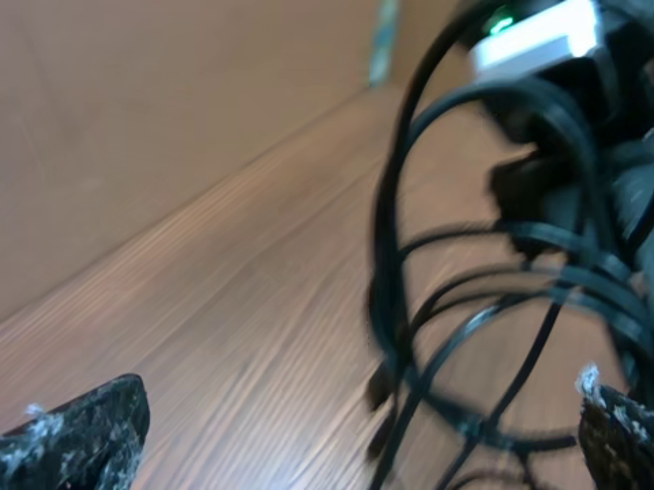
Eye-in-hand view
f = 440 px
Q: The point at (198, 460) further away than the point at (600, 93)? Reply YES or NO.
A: YES.
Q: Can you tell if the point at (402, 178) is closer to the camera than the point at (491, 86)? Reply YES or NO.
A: NO.
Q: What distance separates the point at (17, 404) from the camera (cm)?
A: 46.9 centimeters.
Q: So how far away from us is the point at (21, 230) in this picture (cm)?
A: 51.0 centimeters.
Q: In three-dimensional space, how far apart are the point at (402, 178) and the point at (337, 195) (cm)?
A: 13.3 centimeters.
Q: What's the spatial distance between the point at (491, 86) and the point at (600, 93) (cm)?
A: 3.7 centimeters.
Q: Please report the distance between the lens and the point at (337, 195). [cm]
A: 74.0 centimeters.
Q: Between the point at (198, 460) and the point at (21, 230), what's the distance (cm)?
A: 31.3 centimeters.
